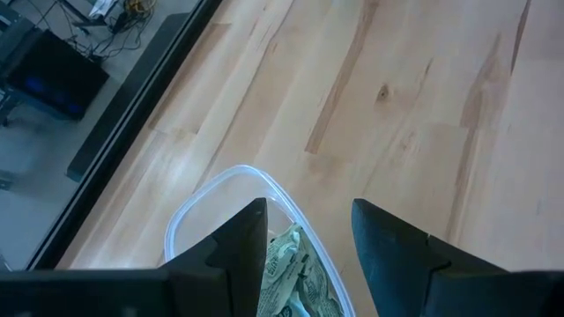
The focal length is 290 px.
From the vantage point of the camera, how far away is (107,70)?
7.542 ft

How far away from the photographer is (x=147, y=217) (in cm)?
28.5

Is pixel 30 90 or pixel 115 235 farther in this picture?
pixel 30 90

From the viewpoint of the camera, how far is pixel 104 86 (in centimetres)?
220.7

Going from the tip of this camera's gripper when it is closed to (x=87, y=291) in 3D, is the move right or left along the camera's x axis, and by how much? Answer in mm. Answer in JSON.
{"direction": "left", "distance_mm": 35}

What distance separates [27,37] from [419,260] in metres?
2.658

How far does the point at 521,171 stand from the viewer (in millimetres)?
174

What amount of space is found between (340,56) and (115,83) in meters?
2.375

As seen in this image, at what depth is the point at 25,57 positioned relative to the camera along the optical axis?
1832 mm

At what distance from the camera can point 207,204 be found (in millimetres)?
261

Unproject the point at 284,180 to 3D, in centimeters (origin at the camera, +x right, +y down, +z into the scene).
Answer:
(0.0, 1.6, 23.9)

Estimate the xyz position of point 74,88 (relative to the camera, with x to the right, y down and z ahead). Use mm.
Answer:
(-1535, -531, 2062)

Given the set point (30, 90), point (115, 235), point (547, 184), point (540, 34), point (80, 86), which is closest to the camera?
point (547, 184)

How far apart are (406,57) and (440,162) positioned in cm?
10.0

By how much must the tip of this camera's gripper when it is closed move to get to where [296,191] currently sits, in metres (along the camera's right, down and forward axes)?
(-0.001, 0.005, 0.121)

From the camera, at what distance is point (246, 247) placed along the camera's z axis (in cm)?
7.0

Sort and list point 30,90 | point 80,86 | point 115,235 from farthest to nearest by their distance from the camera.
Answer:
point 80,86 > point 30,90 > point 115,235

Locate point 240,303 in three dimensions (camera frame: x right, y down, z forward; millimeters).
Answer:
(-10, 33, 67)

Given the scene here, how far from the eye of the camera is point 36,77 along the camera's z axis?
1.884 meters

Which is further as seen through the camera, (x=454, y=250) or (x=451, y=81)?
(x=451, y=81)

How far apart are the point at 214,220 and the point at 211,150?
0.243 feet

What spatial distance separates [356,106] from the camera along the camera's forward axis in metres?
0.241

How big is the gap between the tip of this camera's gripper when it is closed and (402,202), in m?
0.110

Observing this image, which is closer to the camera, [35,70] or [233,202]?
[233,202]

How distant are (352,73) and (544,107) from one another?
0.449 feet

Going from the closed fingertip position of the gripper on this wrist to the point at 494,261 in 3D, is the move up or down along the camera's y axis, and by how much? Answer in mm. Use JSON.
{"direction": "down", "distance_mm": 38}

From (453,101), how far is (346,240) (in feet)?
0.422
